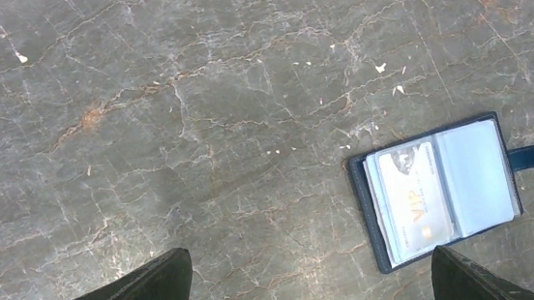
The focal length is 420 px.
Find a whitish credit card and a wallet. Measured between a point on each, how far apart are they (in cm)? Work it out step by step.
Whitish credit card: pixel (421, 220), depth ≈ 36.1 cm
Wallet: pixel (435, 183), depth ≈ 36.5 cm
Gap across the image ≈ 3.5 cm
Depth gap = 36.5 − 36.1 = 0.4 cm
Straight-line distance = √(gap across the image² + depth gap²) = √(3.5² + 0.4²) = 3.5 cm
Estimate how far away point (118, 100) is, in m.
0.296
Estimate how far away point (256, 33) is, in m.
0.327
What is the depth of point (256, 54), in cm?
32.7
